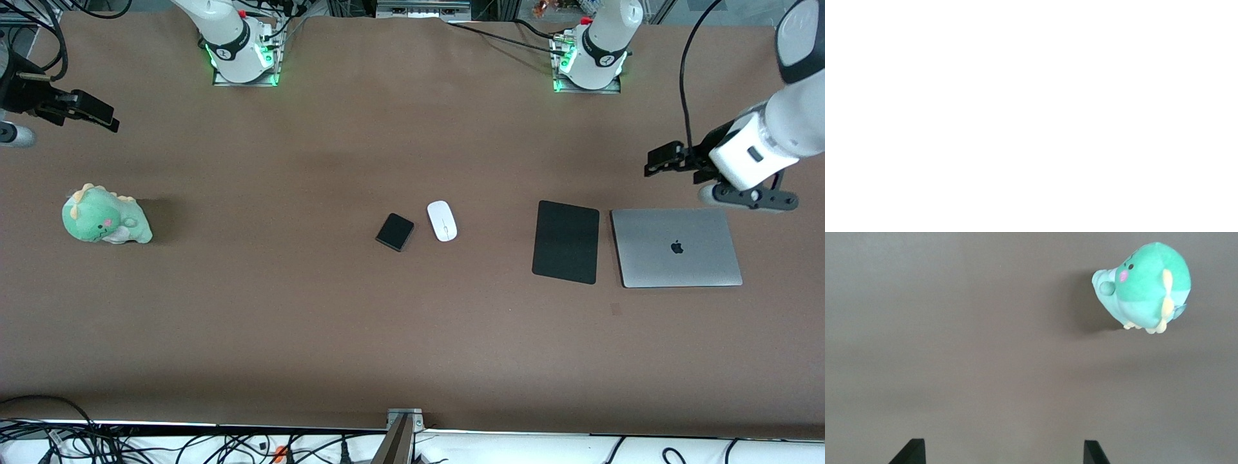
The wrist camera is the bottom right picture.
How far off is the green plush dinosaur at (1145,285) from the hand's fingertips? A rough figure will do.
~0.33m
